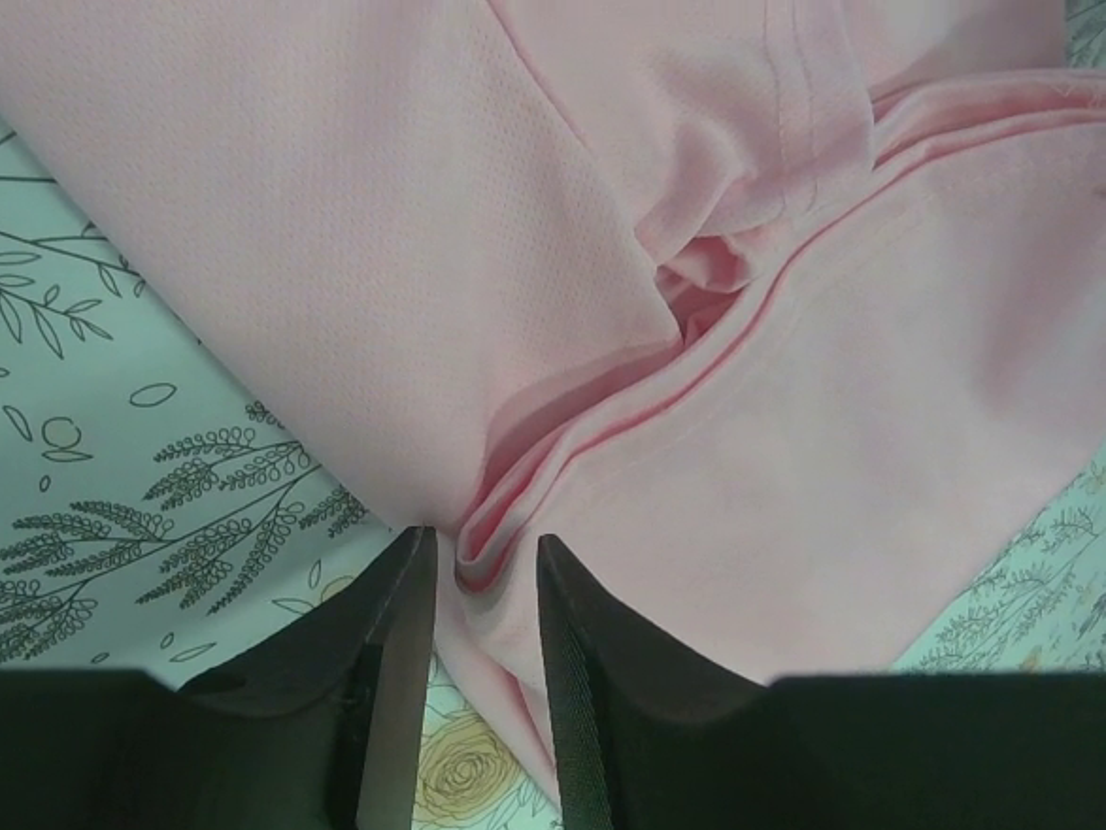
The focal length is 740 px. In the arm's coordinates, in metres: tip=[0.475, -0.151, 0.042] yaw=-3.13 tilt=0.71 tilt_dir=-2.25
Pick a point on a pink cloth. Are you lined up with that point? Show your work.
Pink cloth: at (714, 291)
Going straight down, the gripper lands at: (463, 532)
Error right in the image: about 0.072 m
Error up in the image: about 0.045 m
Image right, in the arm's axes = (cos(yaw), sin(yaw)) = (cos(-3.13), sin(-3.13)) = (-1.000, -0.012)
Image up, in the arm's axes = (-sin(yaw), cos(yaw)) = (0.012, -1.000)
Move = error right * image right + error up * image up = 0.072 * (-1.000, -0.012) + 0.045 * (0.012, -1.000) = (-0.071, -0.046) m
Target = tip + move = (0.475, -0.151) + (-0.071, -0.046) = (0.404, -0.197) m
Distance to move = sqrt((-0.071)^2 + (-0.046)^2) = 0.085 m
Lined up (within 0.02 m)? 0.085 >= 0.02, so no
